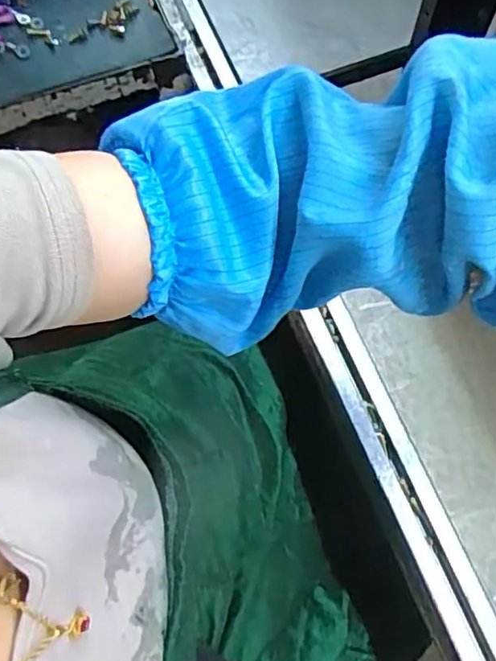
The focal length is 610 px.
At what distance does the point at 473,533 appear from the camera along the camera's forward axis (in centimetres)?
48.8

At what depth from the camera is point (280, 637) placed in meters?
0.569

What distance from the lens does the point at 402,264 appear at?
0.805 ft

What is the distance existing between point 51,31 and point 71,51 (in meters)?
0.026

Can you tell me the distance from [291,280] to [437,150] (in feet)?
0.262

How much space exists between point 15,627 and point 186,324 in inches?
5.44

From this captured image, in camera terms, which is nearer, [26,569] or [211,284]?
[26,569]

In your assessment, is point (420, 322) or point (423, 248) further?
point (420, 322)

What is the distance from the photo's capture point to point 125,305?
0.265m

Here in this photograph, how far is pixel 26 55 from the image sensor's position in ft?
2.024

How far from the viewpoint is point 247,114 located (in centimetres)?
27.6

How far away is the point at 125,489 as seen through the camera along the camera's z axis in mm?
281

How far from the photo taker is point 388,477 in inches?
19.95

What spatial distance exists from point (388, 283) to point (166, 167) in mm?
105

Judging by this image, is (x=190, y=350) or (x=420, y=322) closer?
(x=420, y=322)

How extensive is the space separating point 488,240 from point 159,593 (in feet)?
0.720

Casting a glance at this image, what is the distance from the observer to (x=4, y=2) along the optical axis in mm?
616

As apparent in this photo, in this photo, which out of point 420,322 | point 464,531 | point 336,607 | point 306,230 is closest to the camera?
point 306,230

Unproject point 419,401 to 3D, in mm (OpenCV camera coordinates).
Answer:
(150, 61, 523)

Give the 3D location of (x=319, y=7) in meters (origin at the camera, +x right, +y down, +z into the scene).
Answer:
(0.094, -0.421, 0.776)

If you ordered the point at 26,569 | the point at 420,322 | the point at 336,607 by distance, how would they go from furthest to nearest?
1. the point at 336,607
2. the point at 420,322
3. the point at 26,569

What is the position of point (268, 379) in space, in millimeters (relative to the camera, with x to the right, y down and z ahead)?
(22, 52, 653)

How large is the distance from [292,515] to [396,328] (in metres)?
0.230
